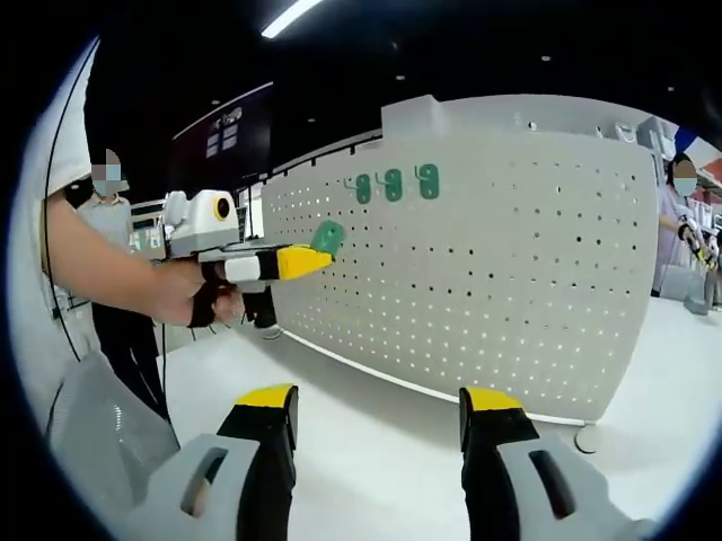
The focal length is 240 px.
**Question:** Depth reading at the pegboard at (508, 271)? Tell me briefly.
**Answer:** Around 24.1 cm.

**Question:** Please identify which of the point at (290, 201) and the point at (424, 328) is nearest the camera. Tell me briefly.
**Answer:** The point at (424, 328) is the nearer one.

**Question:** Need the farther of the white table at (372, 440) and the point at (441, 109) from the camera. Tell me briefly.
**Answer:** Looks like the point at (441, 109).

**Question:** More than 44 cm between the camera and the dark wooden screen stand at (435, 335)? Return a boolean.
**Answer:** The camera can't see the dark wooden screen stand from here.

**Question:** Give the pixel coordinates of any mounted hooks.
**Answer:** (392, 183)

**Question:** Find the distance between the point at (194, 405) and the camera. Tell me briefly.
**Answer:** Approximately 28.8 cm.

